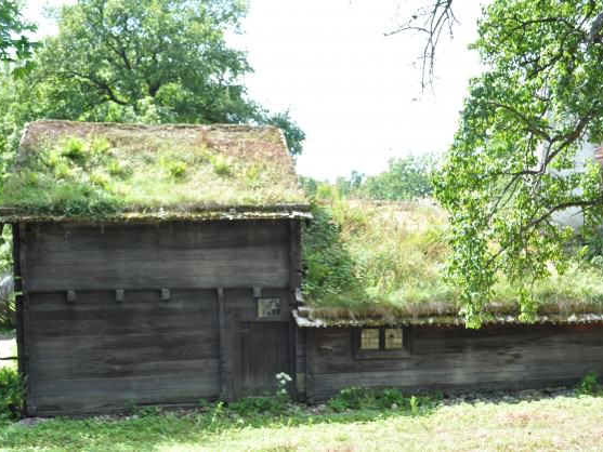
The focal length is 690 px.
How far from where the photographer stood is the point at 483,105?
11502mm

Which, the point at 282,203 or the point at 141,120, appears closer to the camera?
the point at 282,203

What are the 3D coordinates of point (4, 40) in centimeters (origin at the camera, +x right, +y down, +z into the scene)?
(-513, -321, 1193)

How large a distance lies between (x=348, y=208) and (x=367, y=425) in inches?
324

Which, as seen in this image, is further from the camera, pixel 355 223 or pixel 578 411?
pixel 355 223

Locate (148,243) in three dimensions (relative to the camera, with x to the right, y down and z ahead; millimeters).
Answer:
(-3671, 430, 16624)

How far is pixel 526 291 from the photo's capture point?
1392cm

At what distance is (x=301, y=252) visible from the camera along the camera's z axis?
56.5 ft

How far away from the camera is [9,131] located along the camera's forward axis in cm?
3092

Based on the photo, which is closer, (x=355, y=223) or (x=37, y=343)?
(x=37, y=343)

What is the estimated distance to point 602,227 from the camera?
21.2 meters

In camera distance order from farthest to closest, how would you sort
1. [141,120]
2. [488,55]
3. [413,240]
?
[141,120], [413,240], [488,55]

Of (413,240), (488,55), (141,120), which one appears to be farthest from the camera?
(141,120)

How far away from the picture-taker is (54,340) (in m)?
16.3

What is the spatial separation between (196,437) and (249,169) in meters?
7.52

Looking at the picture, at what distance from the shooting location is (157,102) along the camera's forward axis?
3263 cm

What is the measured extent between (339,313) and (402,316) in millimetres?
1553

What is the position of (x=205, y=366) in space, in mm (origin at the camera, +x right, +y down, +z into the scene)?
(-2342, 3406, 16814)

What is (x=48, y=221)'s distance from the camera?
15791 millimetres

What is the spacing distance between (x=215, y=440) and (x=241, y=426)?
59.6 inches

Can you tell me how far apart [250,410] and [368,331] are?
3.49 metres

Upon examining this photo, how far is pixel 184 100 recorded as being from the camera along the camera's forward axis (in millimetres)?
32617

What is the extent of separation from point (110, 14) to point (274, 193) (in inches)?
750
